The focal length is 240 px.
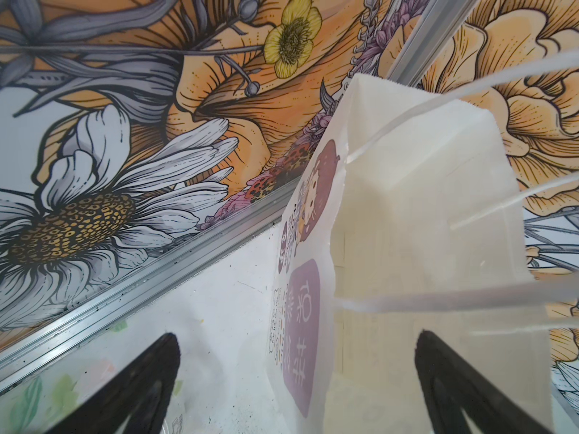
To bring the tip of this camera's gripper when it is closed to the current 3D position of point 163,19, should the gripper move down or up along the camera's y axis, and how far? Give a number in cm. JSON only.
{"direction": "up", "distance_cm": 15.3}

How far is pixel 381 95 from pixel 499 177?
0.325 feet

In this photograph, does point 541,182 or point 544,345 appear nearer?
point 544,345

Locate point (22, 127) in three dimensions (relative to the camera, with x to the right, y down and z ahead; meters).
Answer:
(-0.152, -0.048, 0.143)

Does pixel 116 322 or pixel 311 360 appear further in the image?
pixel 116 322

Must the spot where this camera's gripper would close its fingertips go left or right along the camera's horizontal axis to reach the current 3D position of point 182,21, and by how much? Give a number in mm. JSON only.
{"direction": "left", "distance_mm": 66}

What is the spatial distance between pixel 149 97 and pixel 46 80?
0.170 ft

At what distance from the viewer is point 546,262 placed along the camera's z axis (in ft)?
1.10

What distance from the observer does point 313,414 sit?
11.2cm

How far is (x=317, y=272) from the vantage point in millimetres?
136

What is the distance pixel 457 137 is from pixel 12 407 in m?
0.52

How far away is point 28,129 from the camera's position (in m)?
0.15

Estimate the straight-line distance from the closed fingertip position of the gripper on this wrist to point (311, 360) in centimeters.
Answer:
3.5

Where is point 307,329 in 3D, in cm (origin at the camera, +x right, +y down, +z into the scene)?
(1.0, 5.8, 13.7)

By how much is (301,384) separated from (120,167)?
0.675ft

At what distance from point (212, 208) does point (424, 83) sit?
37.3 centimetres

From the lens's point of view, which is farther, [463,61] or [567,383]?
[567,383]

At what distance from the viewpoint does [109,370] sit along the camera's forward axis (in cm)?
30.9

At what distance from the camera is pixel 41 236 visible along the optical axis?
0.722 ft

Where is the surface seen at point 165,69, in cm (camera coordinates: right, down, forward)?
(-8.2, -9.1, 16.2)

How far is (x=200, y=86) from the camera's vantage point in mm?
189

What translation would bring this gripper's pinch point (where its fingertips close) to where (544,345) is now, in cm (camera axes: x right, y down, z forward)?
(13.1, 1.5, 2.9)

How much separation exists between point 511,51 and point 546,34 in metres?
0.03

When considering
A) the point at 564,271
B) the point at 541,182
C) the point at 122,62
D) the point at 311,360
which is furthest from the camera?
the point at 564,271

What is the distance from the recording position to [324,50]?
9.33 inches

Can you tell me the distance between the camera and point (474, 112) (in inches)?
7.05

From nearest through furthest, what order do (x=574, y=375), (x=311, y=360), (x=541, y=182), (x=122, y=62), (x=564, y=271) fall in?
(x=311, y=360)
(x=122, y=62)
(x=541, y=182)
(x=564, y=271)
(x=574, y=375)
